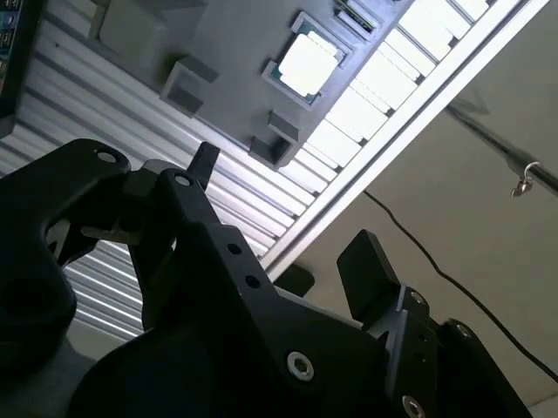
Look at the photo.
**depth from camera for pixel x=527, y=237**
Looks like 139.0 cm.

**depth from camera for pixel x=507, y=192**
Looks like 128.7 cm.

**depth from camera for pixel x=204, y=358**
Looks like 6.4 cm.

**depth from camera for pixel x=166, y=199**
Looks like 9.6 cm.

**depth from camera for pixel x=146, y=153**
Looks like 38.2 cm.

